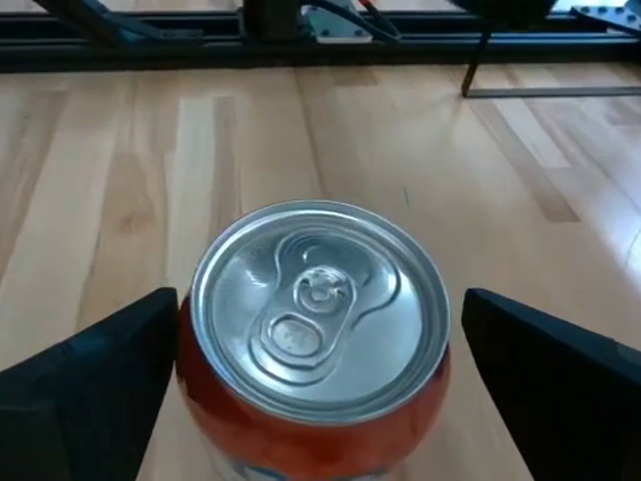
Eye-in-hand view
[request] how about the spot at pixel (3, 59), is it farther than 9 inches from the camera
[reply] yes
[request] Given the spot at pixel (313, 274) and the spot at pixel (522, 88), return the one farther from the camera.
[reply] the spot at pixel (522, 88)
[request] Find the distance between the spot at pixel (144, 267) and the camera. Measure in inches. Roughly is fine.
[reply] approx. 9 inches
